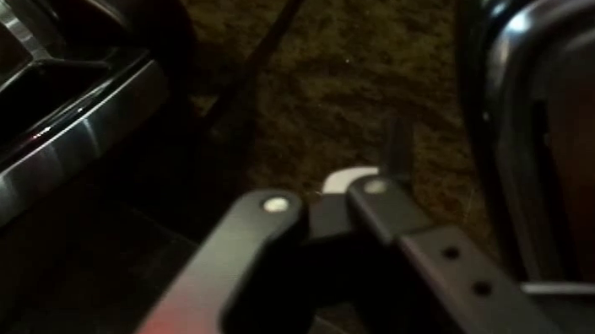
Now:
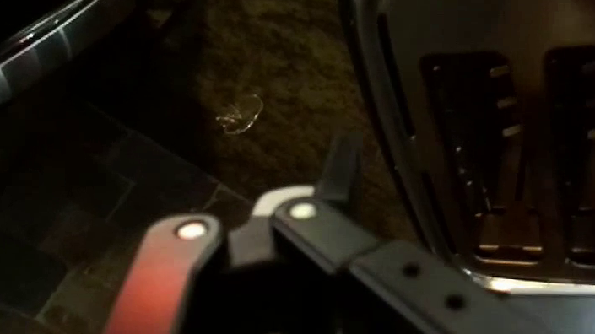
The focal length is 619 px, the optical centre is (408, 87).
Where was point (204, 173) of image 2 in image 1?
hidden
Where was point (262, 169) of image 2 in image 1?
hidden
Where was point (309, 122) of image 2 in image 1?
hidden
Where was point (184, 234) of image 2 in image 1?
on the gripper
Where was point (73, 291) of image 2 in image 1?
out of view
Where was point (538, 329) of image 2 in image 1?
on the gripper
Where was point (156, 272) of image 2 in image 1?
on the gripper
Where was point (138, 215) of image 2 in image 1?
out of view
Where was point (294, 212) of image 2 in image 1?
on the gripper
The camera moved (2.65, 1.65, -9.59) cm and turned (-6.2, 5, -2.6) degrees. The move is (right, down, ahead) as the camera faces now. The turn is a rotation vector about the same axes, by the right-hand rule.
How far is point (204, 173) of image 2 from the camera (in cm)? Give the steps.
Match in image 1: hidden, so can't triangulate
Depth by eye ~ 65.0 cm
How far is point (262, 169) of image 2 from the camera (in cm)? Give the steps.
Match in image 1: hidden, so can't triangulate
Depth by eye ~ 62.4 cm
